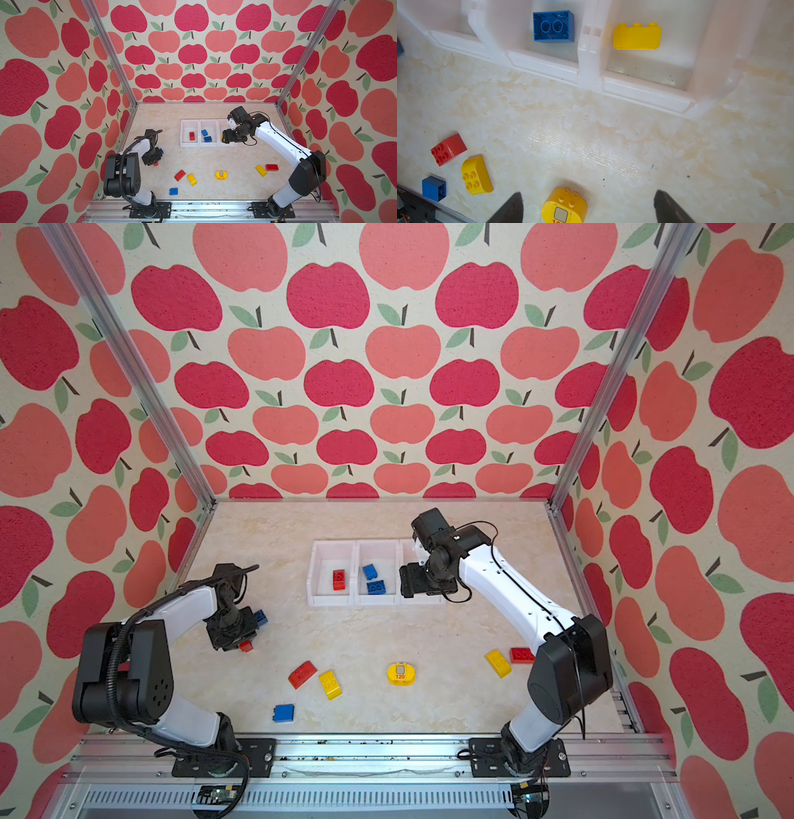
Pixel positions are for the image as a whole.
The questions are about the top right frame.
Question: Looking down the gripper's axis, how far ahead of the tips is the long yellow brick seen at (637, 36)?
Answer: 5.2 inches ahead.

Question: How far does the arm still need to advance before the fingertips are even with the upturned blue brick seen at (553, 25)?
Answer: 6.7 inches along the approach axis.

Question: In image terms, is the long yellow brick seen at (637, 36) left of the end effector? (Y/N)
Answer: N

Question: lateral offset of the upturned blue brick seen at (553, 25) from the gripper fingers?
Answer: Around 1.6 inches left.

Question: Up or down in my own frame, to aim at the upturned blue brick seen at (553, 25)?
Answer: That's a move up.

